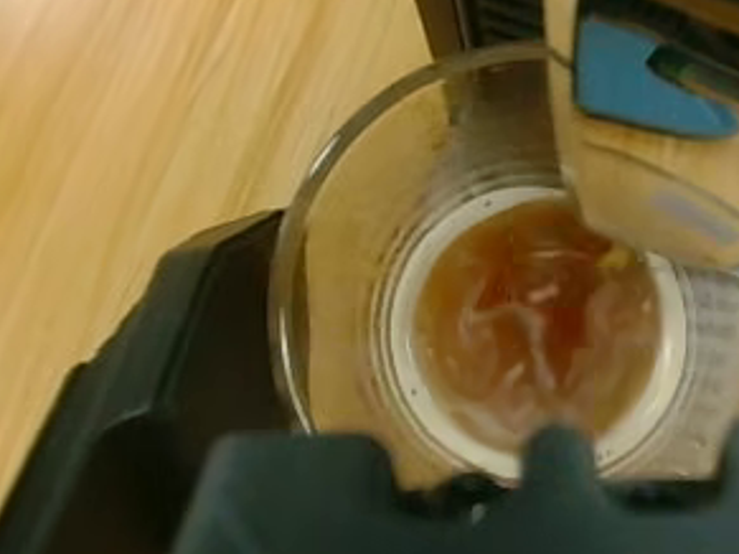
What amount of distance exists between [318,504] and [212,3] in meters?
0.201

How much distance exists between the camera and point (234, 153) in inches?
8.71

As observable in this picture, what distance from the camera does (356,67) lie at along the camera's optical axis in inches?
8.62

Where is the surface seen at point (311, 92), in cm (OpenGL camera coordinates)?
(-1.6, 5.2, -22.0)

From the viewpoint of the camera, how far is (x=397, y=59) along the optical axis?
217mm

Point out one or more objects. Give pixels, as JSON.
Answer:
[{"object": "small clear glass", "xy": [349, 255]}]

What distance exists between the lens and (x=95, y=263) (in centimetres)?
22.3

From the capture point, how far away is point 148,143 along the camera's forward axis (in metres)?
0.226

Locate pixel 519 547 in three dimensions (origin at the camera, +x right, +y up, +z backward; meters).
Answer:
(0.010, -0.018, -0.049)

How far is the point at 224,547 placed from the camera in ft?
0.178

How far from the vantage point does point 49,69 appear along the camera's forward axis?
0.234m

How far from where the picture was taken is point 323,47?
221 millimetres
